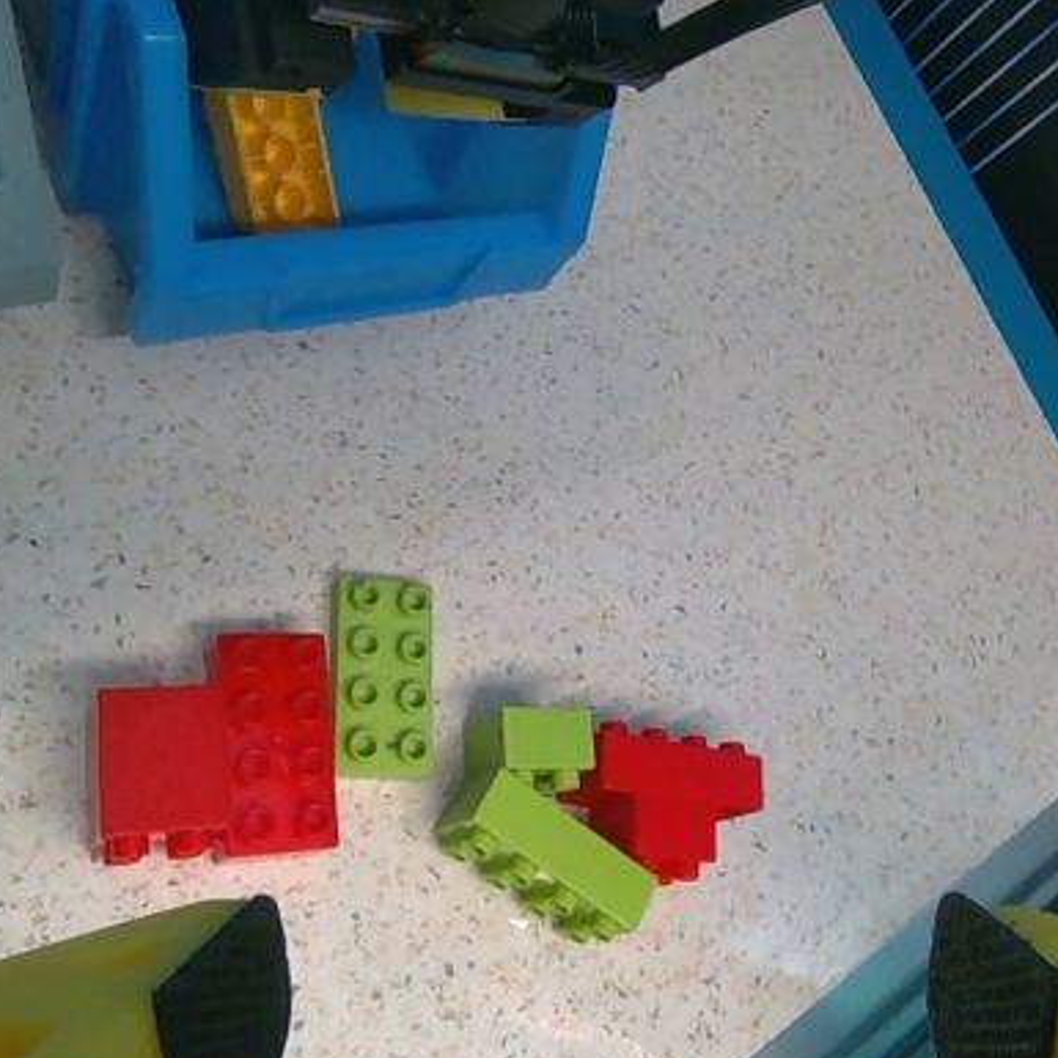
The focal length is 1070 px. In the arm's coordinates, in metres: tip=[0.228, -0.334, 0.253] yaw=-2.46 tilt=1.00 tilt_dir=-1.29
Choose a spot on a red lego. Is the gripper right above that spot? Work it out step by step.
Red lego: at (270, 677)
Going straight down, the gripper lands at: (143, 1006)
Error right in the image ≈ 0.017 m
Error up in the image ≈ 0.089 m
Image right, in the arm's axes = (cos(yaw), sin(yaw)) = (cos(-2.46), sin(-2.46)) = (-0.777, -0.630)
Image up, in the arm's axes = (-sin(yaw), cos(yaw)) = (0.630, -0.777)
Move = error right × image right + error up × image up = 0.017 × (-0.777, -0.630) + 0.089 × (0.630, -0.777) = (0.043, -0.080) m
Goal = tip + move = (0.228, -0.334) + (0.043, -0.080) = (0.271, -0.414) m
Distance to move = √(0.043² + (-0.080)²) = 0.091 m
Lined up (within 0.02 m)? 0.091 ≥ 0.02, so no
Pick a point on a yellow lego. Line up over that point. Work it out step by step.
Yellow lego: at (270, 141)
Going straight down, the gripper lands at: (143, 1006)
Error right in the image ≈ -0.012 m, after correcting for the viewing angle (in raw pixels, the point is right of the landing spot)
Error up in the image ≈ 0.268 m
Image right, in the arm's axes = (cos(yaw), sin(yaw)) = (cos(-2.46), sin(-2.46)) = (-0.777, -0.630)
Image up, in the arm's axes = (-sin(yaw), cos(yaw)) = (0.630, -0.777)
Move = error right × image right + error up × image up = -0.012 × (-0.777, -0.630) + 0.268 × (0.630, -0.777) = (0.178, -0.201) m
Goal = tip + move = (0.228, -0.334) + (0.178, -0.201) = (0.406, -0.535) m
Distance to move = √(0.178² + (-0.201)²) = 0.268 m
Already lined up (within 0.02 m)? 0.268 ≥ 0.02, so no
